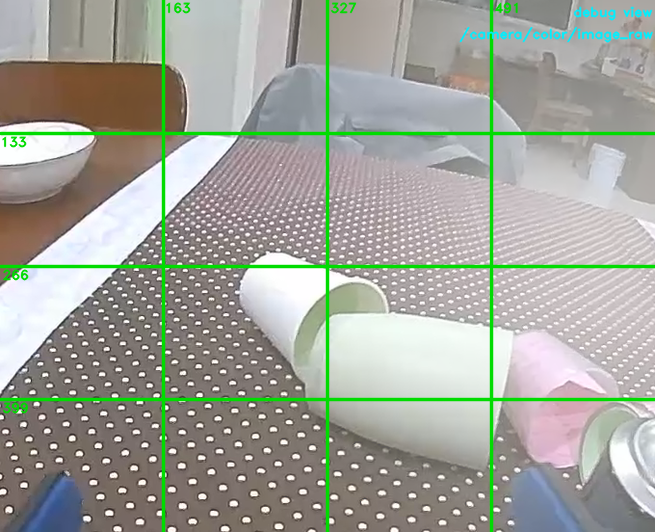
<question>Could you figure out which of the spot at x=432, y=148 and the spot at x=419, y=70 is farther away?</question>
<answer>That would be the spot at x=419, y=70.</answer>
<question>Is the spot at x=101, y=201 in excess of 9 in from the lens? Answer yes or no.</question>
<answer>yes</answer>
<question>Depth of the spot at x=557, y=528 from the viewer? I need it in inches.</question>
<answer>It's roughly 3.6 in from the lens.</answer>
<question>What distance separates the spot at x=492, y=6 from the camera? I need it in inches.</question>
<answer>About 181.4 in from the camera.</answer>
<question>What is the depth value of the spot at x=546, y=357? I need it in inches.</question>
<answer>Approximately 13.1 in.</answer>
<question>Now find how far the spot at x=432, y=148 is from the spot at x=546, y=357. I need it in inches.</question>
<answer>About 29.8 in.</answer>
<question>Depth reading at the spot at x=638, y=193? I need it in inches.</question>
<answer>144.2 in, roughly.</answer>
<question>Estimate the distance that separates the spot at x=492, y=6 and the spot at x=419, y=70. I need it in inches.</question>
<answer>Looks like 34.7 in.</answer>
